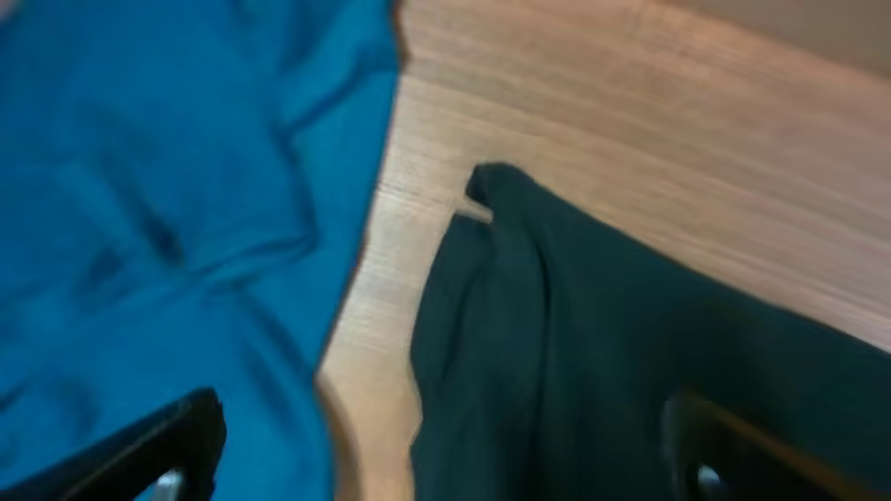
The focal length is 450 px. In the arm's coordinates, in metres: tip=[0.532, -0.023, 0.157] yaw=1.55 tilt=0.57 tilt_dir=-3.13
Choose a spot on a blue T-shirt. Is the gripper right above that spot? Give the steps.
Blue T-shirt: at (155, 209)
Spot straight below the gripper: (449, 342)
Error right in the image: about -0.168 m
Error up in the image: about 0.073 m
Image right, in the arm's axes = (cos(yaw), sin(yaw)) = (cos(1.55), sin(1.55)) = (0.021, 1.000)
Image up, in the arm's axes = (-sin(yaw), cos(yaw)) = (-1.000, 0.021)
Move = error right * image right + error up * image up = -0.168 * (0.021, 1.000) + 0.073 * (-1.000, 0.021) = (-0.077, -0.166) m
New position = tip + move = (0.532, -0.023) + (-0.077, -0.166) = (0.455, -0.189) m
Distance to move = sqrt((-0.077)^2 + (-0.166)^2) = 0.183 m
Lined up (within 0.02 m)? 0.183 >= 0.02, so no
